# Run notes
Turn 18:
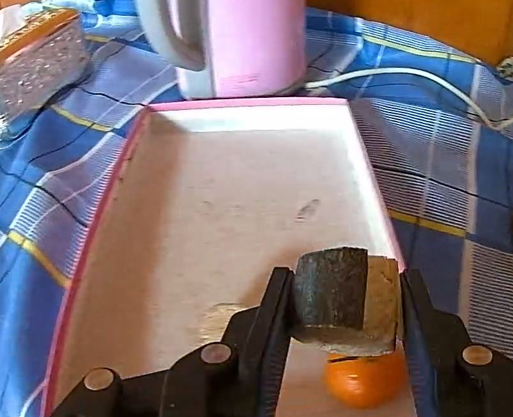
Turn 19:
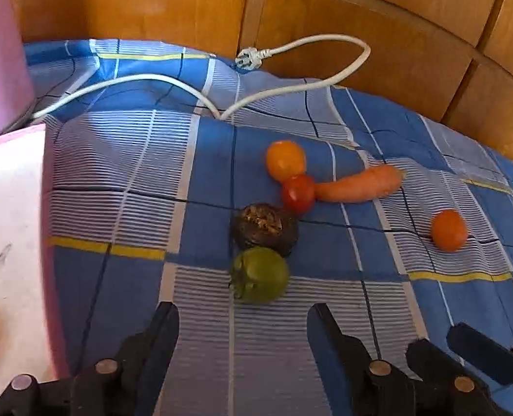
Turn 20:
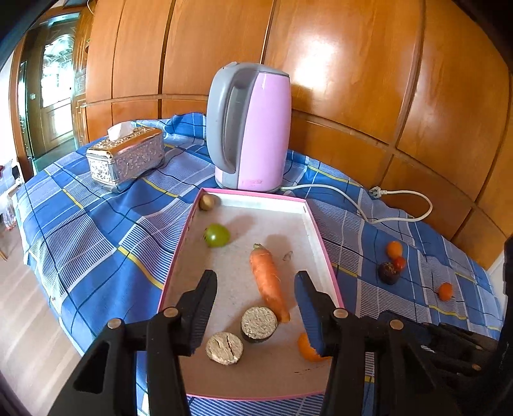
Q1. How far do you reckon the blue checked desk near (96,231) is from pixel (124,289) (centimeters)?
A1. 14.2 centimeters

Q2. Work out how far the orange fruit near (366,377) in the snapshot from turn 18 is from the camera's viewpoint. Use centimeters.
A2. 15.9 centimeters

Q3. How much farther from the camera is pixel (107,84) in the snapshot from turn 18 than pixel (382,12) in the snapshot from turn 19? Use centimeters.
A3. 11.4 centimeters

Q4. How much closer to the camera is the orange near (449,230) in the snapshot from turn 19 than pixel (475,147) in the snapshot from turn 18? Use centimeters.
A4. 10.0 centimeters

